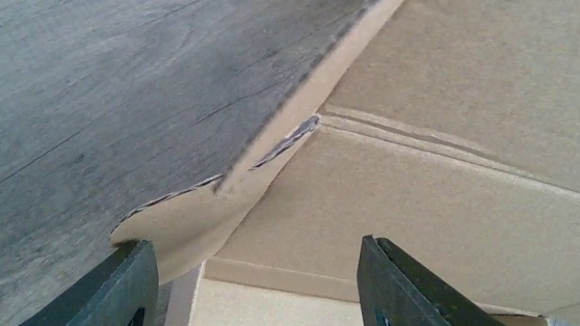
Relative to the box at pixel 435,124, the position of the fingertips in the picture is lower.
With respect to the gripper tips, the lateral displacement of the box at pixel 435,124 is 4.3cm right.
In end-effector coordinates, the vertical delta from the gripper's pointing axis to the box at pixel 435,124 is 2.8cm up.
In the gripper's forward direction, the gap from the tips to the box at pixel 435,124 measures 1.8cm.
